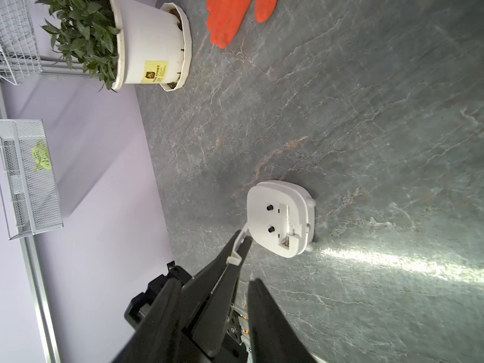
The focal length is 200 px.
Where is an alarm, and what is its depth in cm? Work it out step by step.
Position in the image: (280, 217)
Opposite edges: (247, 215), (314, 222)
Span in the image = √((314 − 247)² + (222 − 215)²) = 67 px
True span ≈ 9.3 cm
Distance from the camera = focal length × true span / span in the image = 200 × 9.3 / 67 = 27.8 cm
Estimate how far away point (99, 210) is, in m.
0.68
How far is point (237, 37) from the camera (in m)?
0.32
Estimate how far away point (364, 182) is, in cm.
21.9
